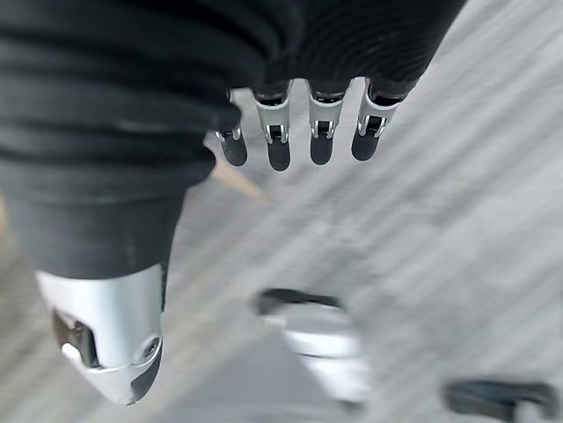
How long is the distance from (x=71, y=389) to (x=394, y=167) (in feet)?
3.018

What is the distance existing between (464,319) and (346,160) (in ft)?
1.251

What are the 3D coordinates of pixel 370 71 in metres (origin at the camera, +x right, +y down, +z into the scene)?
(0.030, -0.045, 0.082)

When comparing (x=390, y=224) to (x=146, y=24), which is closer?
(x=146, y=24)

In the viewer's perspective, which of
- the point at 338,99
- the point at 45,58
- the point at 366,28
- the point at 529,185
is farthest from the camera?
the point at 529,185

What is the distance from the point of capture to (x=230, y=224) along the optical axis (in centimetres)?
62.2

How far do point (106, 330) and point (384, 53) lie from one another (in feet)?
0.327

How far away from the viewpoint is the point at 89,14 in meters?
0.040

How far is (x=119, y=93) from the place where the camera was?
4.7cm

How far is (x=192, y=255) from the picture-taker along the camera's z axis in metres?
0.638

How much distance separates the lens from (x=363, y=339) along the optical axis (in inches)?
22.16

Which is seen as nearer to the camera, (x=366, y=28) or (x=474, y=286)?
(x=366, y=28)

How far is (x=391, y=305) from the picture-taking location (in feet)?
1.815

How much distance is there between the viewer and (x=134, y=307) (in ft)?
0.222

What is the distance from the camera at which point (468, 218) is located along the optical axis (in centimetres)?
53.0

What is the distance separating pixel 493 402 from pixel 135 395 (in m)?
0.689

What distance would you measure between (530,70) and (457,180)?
0.247 m

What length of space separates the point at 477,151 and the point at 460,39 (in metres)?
0.225

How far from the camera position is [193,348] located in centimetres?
63.3

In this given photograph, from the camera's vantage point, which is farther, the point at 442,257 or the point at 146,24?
the point at 442,257

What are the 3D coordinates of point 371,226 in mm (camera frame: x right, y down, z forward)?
(210, 3, 563)

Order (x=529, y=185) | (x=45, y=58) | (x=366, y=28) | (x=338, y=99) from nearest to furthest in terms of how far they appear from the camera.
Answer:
(x=45, y=58), (x=366, y=28), (x=338, y=99), (x=529, y=185)

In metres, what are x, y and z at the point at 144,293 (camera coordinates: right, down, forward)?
(-0.030, 0.017, 0.068)
